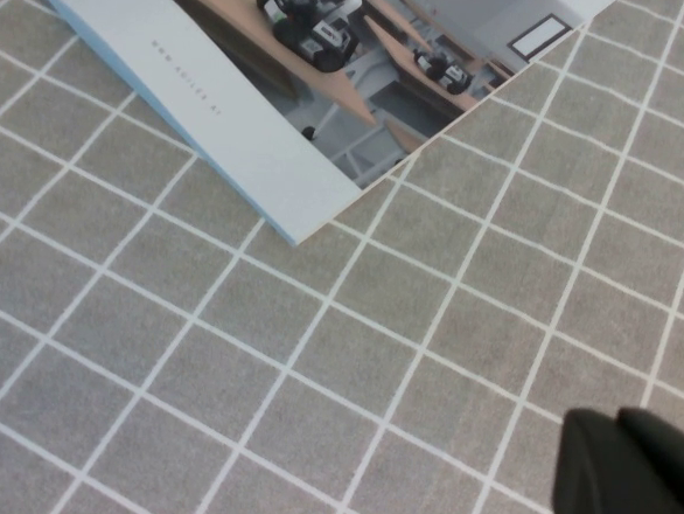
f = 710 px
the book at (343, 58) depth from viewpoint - 0.397 metres
